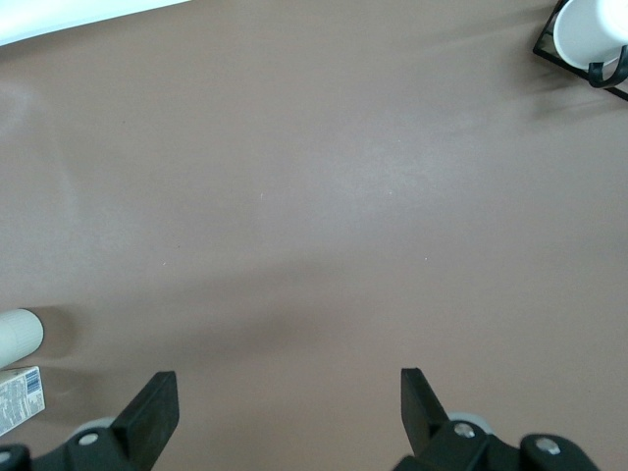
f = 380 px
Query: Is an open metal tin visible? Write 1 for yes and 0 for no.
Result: 0
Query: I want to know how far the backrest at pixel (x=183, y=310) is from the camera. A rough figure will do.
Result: I'd need a view that shows the backrest, and this one doesn't.
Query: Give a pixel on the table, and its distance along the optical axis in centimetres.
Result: (x=287, y=384), 59 centimetres
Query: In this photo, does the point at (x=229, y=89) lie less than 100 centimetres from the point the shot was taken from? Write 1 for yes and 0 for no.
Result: 1
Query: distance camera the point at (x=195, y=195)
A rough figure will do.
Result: 58 centimetres
